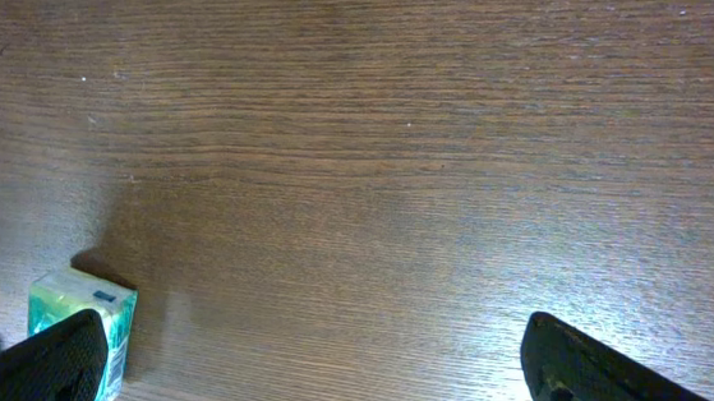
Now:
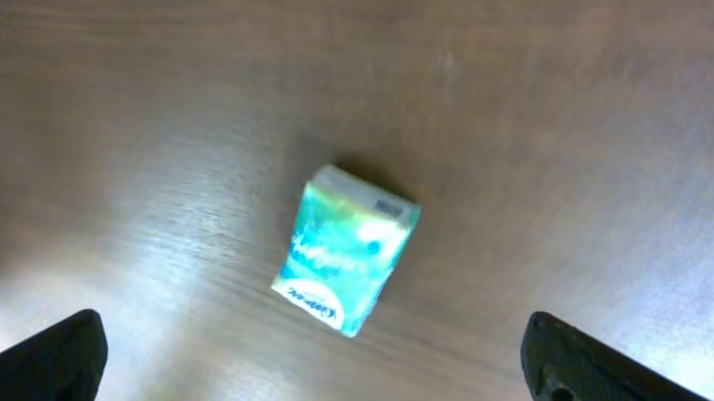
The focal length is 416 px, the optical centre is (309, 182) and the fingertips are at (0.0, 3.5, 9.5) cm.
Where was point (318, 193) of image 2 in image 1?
[38, 292]
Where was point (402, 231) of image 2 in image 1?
[114, 315]
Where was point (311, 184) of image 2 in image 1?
[34, 285]
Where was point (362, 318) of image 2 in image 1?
[110, 396]
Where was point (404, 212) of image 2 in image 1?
[118, 299]
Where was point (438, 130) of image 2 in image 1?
[137, 228]
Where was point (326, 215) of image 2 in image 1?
[45, 310]
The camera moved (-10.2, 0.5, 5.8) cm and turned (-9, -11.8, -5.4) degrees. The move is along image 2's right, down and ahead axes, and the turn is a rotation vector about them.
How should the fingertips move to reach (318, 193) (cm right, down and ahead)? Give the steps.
In image 1: (38, 292)
Lens distortion: small
With the camera's turn undone = (38, 292) rotated by (9, 11.8, 5.4) degrees = (147, 198)
Shift in x = 147 - 318 = -171 px
Pixels from centre = 147 - 309 = -162 px
Depth = (focal length * move right - pixels from centre * move ahead) / shift = (416 * (-10.2) - (-162) * 5.8) / (-171) = (-4243.2 - (-939.6)) / (-171) = -3303.6 / (-171) = 19.3 cm
Right of the camera = (x - centre x) * depth / focal length = (318 - 309) * 19.3 / 416 = 0.4 cm
Down from the camera = (y - centre y) * depth / focal length = (193 - 182) * 19.3 / 416 = 0.5 cm
From the fingertips = (right, down, depth) - fingertips = (0.4, 0.5, 19.3) - (0.0, 3.5, 9.5) = (0.4, -3.0, 9.8) cm
Would the fingertips close on that exact spot? no
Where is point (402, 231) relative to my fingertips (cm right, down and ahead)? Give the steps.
In image 1: (114, 315)
Lens distortion: small
With the camera's turn undone = (114, 315) rotated by (9, 11.8, 5.4) degrees = (208, 226)
Shift in x = 208 - 402 = -194 px
Pixels from centre = 208 - 309 = -101 px
Depth = (focal length * move right - pixels from centre * move ahead) / shift = (416 * (-10.2) - (-101) * 5.8) / (-194) = (-4243.2 - (-585.8)) / (-194) = -3657.4 / (-194) = 18.9 cm
Right of the camera = (x - centre x) * depth / focal length = (402 - 309) * 18.9 / 416 = 4.2 cm
Down from the camera = (y - centre y) * depth / focal length = (231 - 182) * 18.9 / 416 = 2.2 cm
From the fingertips = (right, down, depth) - fingertips = (4.2, 2.2, 18.9) - (0.0, 3.5, 9.5) = (4.2, -1.3, 9.4) cm
Would the fingertips close on that exact spot? no
